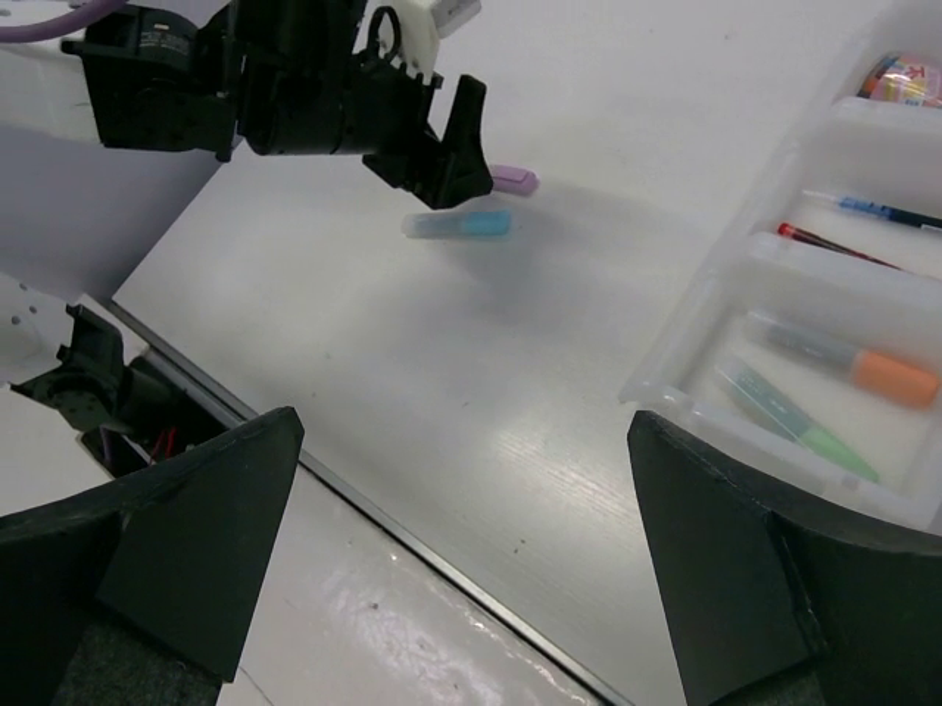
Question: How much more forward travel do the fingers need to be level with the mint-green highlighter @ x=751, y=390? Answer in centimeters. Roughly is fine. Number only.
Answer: 15

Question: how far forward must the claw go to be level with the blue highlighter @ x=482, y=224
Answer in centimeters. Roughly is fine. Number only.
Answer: 37

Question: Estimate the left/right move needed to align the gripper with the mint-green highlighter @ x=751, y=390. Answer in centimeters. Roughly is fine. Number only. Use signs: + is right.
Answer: +19

